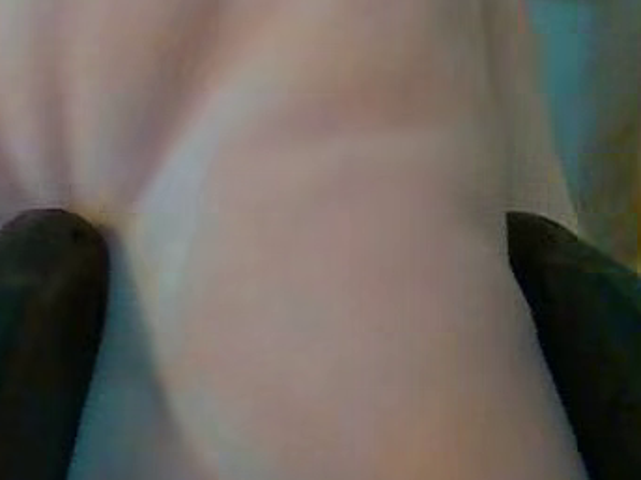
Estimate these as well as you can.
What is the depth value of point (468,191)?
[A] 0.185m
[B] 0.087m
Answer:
[B] 0.087m
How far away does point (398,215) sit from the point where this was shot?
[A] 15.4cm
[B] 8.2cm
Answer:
[B] 8.2cm
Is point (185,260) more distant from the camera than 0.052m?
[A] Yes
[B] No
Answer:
[A] Yes
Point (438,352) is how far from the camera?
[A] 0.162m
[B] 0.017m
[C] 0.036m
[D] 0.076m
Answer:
[D] 0.076m
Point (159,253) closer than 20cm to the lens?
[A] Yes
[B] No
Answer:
[A] Yes
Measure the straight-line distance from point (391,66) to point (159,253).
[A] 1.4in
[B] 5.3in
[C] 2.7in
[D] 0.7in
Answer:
[A] 1.4in
